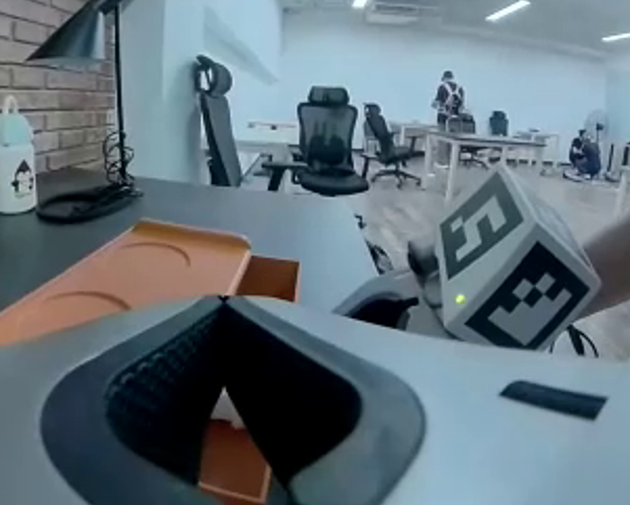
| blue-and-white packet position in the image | Not found |
| greater camera distance (the spot at pixel (231, 147), the spot at pixel (419, 198)) | The spot at pixel (419, 198) |
| range the box at (114, 290) to the spot at pixel (277, 116) | 194.8 inches |
